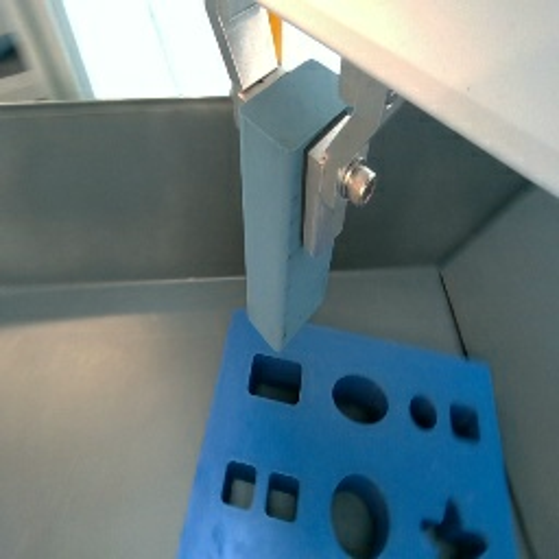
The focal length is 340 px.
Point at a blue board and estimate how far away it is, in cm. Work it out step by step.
Position in the image: (411, 433)
Edges: (206, 435), (498, 435)
Size in pixels = 498 - 206 = 292 px
Actual size ~ 23.0 cm
Depth = focal length * actual size / size in pixels = 340 * 23.0 / 292 = 26.8 cm
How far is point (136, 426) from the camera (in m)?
0.32
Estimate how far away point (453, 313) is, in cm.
37.4
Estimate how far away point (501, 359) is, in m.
0.32
